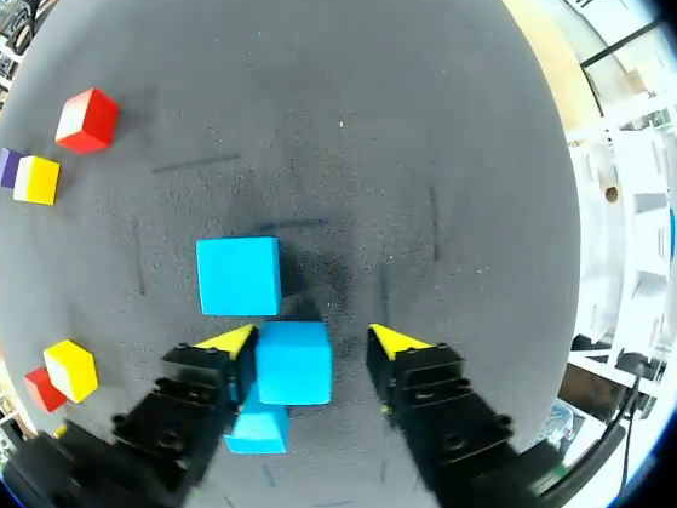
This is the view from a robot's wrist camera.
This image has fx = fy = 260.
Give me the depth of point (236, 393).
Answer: 73 mm
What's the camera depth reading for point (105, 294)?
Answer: 105 mm
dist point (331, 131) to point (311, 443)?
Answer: 185 mm
